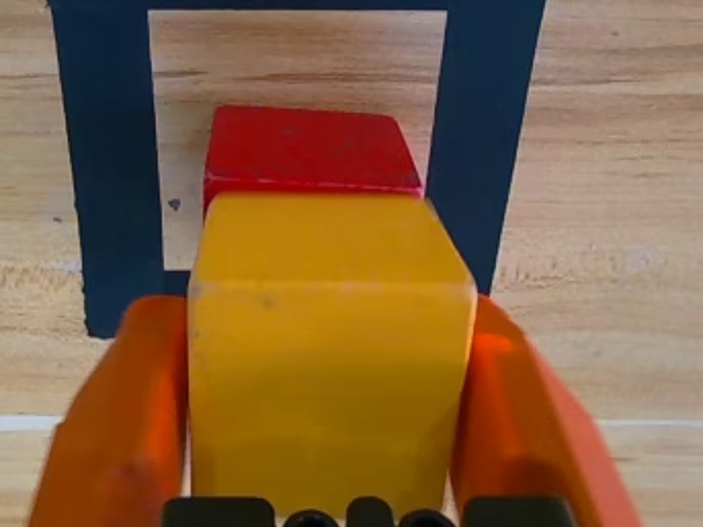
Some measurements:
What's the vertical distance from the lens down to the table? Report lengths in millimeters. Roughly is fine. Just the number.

171

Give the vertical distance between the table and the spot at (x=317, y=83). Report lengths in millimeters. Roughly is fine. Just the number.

0

